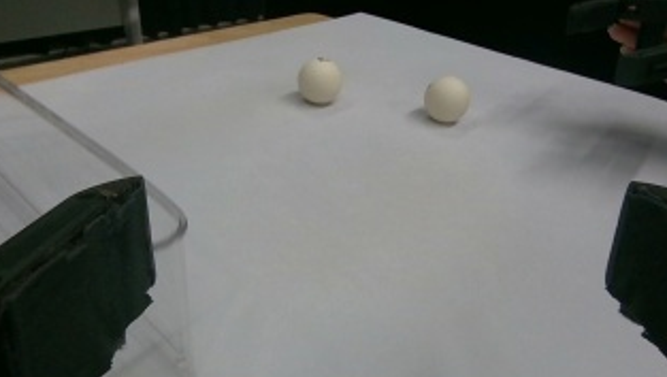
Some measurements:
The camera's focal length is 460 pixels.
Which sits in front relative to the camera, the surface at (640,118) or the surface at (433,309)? the surface at (433,309)
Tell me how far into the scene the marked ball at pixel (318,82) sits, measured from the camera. 401 mm
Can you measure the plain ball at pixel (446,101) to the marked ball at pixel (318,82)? 111 mm
